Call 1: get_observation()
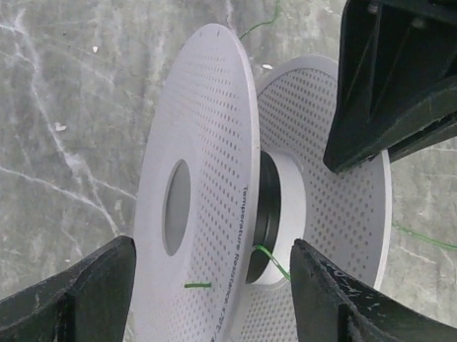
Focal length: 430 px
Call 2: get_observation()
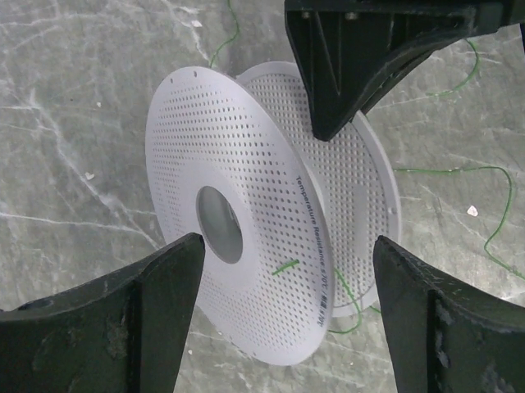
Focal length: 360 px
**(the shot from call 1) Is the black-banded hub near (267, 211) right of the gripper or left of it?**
right

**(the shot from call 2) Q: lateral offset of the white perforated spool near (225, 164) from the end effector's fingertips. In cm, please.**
left by 3.7 cm

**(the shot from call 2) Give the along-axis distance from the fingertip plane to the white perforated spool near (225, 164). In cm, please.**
6.0 cm

